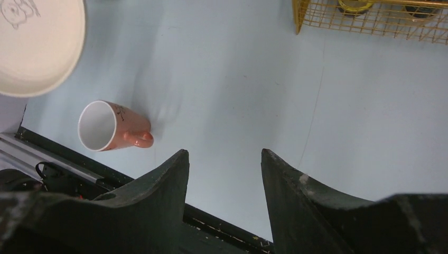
### Say which is nearer to the lens: the mug or the cream plate.
1: the cream plate 2: the mug
1

### I'm wondering whether the mug is less wide than 40 mm.
1: No 2: Yes
1

### Taking depth into account, what's the distance between the cream plate @ (42, 24) and the mug @ (117, 124)?
1: 152 mm 2: 75 mm
1

